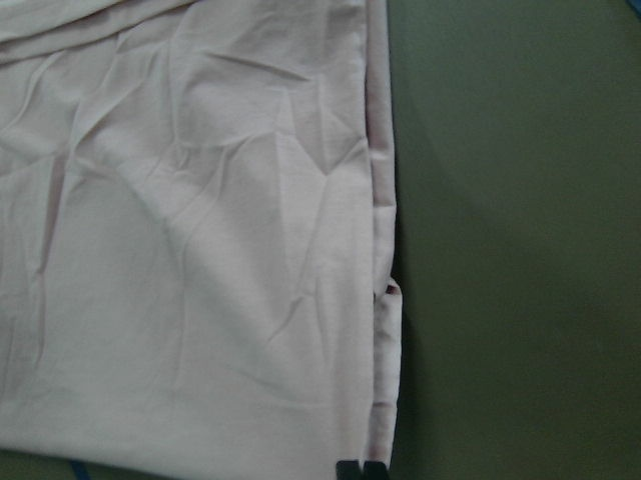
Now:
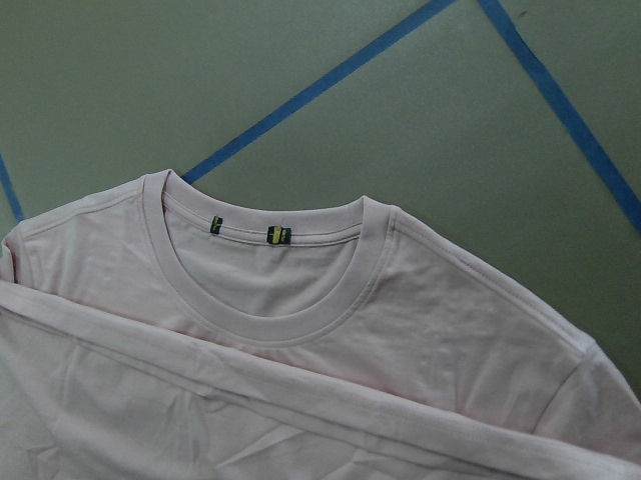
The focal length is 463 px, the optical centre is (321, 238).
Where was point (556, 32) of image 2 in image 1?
out of view
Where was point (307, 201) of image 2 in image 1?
out of view
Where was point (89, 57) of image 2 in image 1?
out of view
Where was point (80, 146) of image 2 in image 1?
out of view
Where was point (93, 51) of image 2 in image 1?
out of view
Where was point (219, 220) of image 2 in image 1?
out of view
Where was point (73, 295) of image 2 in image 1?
out of view
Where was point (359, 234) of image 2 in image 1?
out of view
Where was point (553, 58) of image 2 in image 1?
out of view
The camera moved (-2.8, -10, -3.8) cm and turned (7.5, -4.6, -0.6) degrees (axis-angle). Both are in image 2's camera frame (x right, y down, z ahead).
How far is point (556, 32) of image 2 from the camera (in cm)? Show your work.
Match in image 1: out of view, so can't triangulate
Estimated depth ≈ 27.2 cm
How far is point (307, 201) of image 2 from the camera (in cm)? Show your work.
Match in image 1: out of view, so can't triangulate
Estimated depth ≈ 31.2 cm
